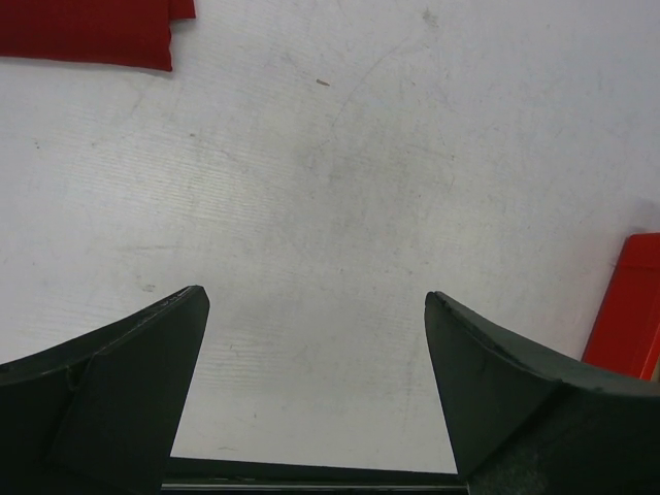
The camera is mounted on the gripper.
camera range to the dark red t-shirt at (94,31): 29.4 cm
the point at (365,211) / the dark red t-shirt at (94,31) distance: 25.5 cm
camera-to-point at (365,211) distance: 37.8 cm
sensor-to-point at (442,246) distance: 40.2 cm
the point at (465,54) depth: 40.0 cm
